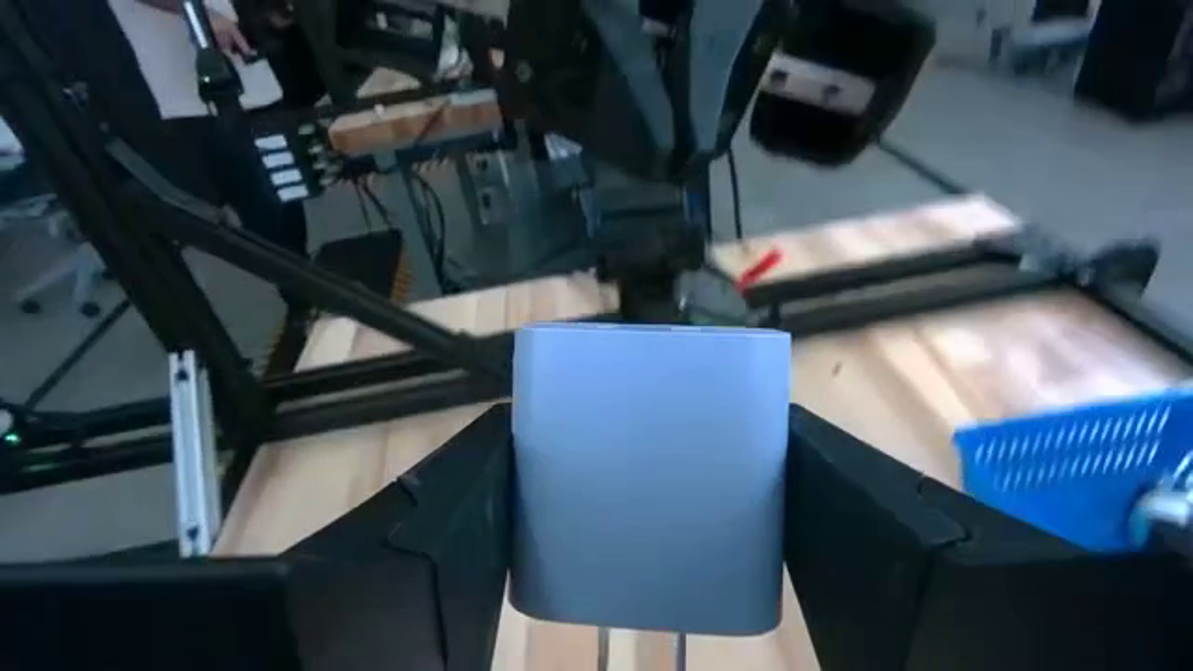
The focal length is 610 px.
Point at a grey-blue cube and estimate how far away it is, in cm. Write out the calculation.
Pixel: (649, 472)
Edges: (642, 629), (653, 325)
Size in the image = √((653 - 642)² + (629 - 325)²) = 304 px
Physical size ≈ 4.5 cm
Distance = focal length · physical size / size in the image = 610 · 4.5 / 304 = 9.0 cm
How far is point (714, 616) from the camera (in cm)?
8.8
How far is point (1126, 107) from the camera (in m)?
2.71
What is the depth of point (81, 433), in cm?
54.7
